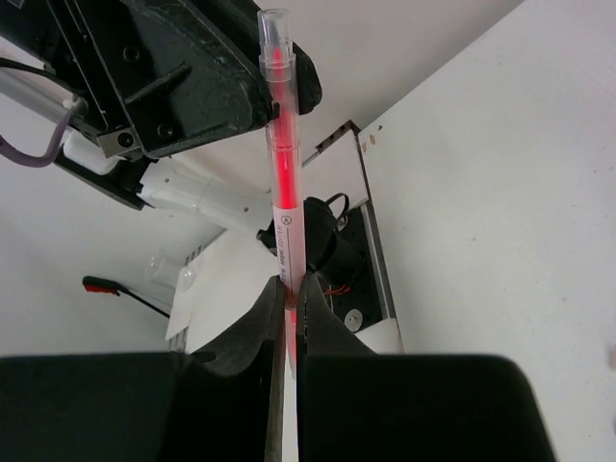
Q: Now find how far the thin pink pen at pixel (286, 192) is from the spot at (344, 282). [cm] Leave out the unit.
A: 40.1
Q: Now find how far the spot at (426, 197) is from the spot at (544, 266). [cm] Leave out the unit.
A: 18.1
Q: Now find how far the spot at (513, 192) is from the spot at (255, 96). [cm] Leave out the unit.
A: 39.4
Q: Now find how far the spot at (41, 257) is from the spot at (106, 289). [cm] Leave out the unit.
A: 19.1
